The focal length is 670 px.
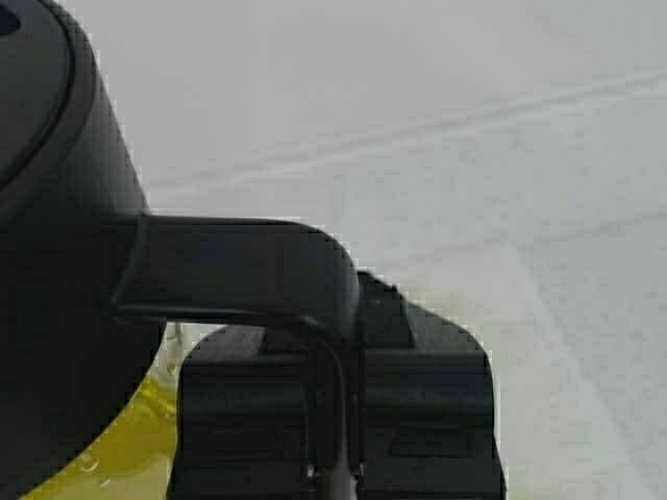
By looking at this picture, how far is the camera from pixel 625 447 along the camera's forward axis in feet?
0.961

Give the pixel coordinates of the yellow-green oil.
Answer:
(120, 453)
